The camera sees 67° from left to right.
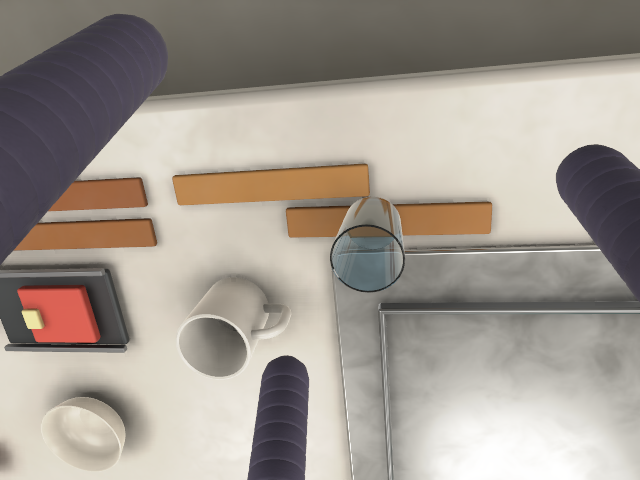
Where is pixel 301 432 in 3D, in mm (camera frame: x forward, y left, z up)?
(150, 6, -60)

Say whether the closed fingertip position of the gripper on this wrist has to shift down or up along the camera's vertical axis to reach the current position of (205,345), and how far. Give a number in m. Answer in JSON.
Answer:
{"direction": "down", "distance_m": 0.131}

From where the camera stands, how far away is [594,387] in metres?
0.56

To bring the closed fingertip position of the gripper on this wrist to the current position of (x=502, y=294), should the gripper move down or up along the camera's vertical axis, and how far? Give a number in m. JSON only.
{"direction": "down", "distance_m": 0.067}

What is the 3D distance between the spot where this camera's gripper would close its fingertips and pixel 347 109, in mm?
374

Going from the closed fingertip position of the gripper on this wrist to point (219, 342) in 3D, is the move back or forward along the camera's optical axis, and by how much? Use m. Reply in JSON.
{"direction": "forward", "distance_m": 0.446}

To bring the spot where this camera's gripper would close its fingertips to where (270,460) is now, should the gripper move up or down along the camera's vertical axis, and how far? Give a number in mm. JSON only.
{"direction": "down", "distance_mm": 70}

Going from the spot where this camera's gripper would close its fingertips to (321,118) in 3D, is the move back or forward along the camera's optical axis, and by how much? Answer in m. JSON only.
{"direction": "forward", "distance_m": 0.359}

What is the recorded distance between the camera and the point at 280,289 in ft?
1.92

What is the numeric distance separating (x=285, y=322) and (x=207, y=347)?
0.11 m

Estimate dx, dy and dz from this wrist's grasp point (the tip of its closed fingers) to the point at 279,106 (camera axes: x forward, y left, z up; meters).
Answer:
(0.361, 0.047, 0.131)

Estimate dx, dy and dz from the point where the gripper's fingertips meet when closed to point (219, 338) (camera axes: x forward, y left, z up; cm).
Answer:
(45.2, 12.8, -12.8)

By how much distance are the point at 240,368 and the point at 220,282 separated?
0.11 m

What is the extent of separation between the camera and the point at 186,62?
1390mm

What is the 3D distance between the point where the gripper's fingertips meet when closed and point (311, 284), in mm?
441

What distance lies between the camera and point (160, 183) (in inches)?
21.90

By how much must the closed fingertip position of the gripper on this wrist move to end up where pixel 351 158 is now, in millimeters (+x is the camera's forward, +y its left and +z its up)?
(370, -28, 79)

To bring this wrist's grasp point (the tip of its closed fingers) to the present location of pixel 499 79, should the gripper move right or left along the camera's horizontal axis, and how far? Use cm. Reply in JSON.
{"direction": "right", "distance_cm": 16.6}

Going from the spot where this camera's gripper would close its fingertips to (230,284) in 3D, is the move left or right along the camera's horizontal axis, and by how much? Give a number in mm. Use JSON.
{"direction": "left", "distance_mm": 110}

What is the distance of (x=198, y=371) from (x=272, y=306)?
10.8cm
